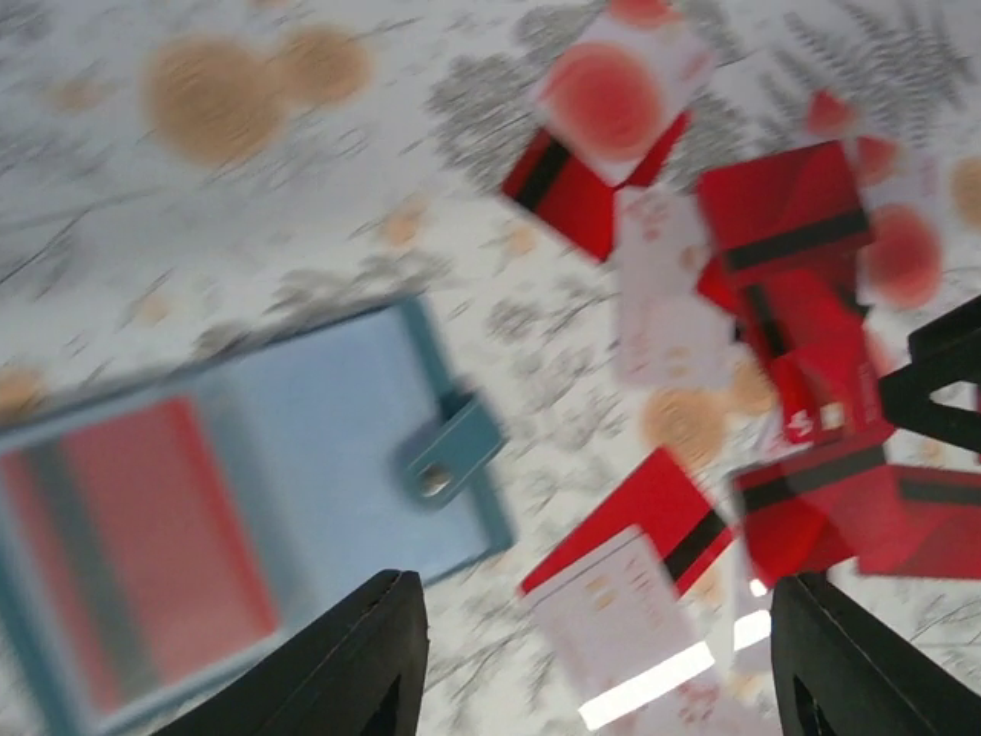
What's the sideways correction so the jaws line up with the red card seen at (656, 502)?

Right 2.4 centimeters.

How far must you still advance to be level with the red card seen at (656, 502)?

About 15.8 centimeters.

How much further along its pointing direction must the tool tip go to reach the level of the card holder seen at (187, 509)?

About 10.1 centimeters.

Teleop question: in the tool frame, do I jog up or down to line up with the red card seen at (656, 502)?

Down.

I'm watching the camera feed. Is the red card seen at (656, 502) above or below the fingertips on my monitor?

Above.

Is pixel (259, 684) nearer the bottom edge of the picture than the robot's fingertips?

Yes.

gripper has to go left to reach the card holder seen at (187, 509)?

Yes.

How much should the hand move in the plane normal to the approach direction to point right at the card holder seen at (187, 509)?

Left 13.4 centimeters and down 6.2 centimeters.

